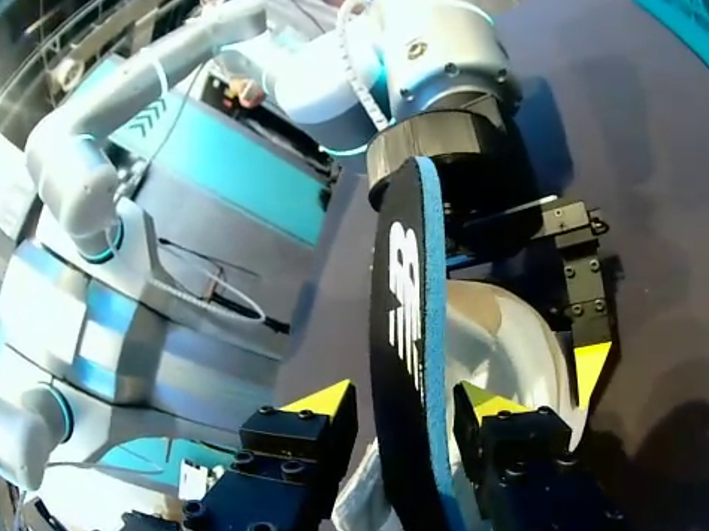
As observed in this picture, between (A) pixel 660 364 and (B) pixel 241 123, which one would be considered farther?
(B) pixel 241 123

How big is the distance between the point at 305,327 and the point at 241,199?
2.145m

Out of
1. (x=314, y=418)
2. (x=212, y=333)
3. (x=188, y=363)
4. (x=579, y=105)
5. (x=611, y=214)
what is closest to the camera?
(x=314, y=418)

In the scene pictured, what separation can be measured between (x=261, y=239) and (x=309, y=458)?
97.05 inches

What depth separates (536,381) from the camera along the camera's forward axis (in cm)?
10.4

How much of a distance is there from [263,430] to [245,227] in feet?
8.015

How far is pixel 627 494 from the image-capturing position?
0.083 m

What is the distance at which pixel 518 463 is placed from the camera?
0.200ft

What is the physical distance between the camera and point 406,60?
174mm

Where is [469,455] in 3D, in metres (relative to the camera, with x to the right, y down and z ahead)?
(0.034, 0.061, 0.082)

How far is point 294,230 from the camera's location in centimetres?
258.2

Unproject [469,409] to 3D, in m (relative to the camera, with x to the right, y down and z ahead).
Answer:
(0.035, 0.047, 0.089)

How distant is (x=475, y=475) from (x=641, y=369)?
12.7 centimetres

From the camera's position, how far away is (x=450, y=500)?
0.226 ft

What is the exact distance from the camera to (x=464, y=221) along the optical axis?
163mm

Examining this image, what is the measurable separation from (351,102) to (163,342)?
0.670 metres

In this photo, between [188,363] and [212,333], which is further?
[212,333]

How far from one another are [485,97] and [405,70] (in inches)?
2.34

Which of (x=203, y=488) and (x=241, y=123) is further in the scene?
(x=241, y=123)

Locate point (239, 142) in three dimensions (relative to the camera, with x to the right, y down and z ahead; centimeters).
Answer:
(-99.7, -101.7, 238.6)

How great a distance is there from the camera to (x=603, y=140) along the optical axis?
0.602ft

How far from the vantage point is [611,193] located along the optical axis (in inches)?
6.58

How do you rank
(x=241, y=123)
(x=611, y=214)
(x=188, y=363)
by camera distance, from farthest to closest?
(x=241, y=123) → (x=188, y=363) → (x=611, y=214)
